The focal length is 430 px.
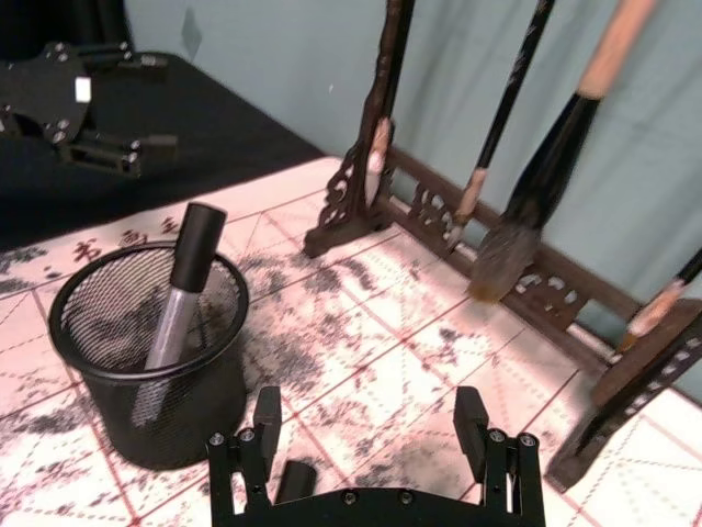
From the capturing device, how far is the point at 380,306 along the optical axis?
35.2 cm

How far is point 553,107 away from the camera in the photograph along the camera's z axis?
0.33 m

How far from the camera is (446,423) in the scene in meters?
0.28

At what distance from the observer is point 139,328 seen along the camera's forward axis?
29.9cm

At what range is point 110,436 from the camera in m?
0.23

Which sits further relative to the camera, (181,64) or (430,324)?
(181,64)

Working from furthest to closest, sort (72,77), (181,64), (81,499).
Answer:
(181,64)
(72,77)
(81,499)

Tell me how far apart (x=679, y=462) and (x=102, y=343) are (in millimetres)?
391

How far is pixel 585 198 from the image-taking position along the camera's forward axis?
0.34 m

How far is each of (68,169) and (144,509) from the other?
0.36 meters

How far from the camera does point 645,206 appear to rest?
31.3cm

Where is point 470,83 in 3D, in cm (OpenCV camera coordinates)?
(10.7, -15.8, 37.7)

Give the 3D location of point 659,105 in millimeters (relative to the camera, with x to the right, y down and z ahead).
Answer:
(207, -105, 285)

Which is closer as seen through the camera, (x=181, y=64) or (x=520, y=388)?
(x=520, y=388)

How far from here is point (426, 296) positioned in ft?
1.20

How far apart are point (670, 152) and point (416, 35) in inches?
9.16

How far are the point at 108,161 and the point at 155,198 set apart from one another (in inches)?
5.65

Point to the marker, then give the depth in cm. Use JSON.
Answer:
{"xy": [293, 481], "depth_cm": 22.6}
